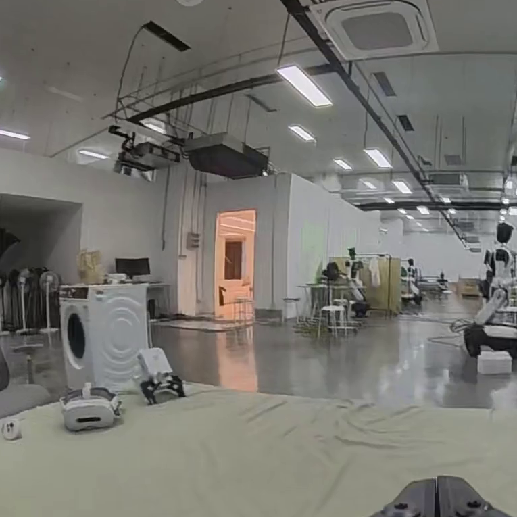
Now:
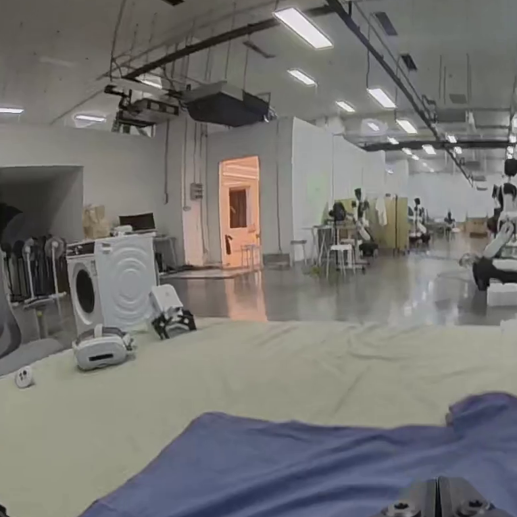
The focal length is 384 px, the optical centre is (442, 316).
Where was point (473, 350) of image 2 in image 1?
[462, 437]
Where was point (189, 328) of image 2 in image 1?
[178, 393]
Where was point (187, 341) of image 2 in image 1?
[175, 408]
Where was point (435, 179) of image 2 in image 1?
[429, 239]
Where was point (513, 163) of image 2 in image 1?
[506, 229]
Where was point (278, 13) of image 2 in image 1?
[281, 70]
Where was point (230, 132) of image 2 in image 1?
[229, 184]
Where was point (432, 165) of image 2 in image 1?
[426, 225]
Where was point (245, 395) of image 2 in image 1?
[232, 480]
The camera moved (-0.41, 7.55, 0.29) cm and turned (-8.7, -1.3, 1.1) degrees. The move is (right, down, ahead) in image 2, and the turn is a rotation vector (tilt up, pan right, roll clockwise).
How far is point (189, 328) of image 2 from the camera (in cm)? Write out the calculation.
In image 1: (178, 393)
Lens distortion: too large to triangulate
Depth by eye ≈ 119.9 cm
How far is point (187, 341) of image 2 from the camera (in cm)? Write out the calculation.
In image 1: (175, 408)
Lens distortion: too large to triangulate
Depth by eye ≈ 105.3 cm
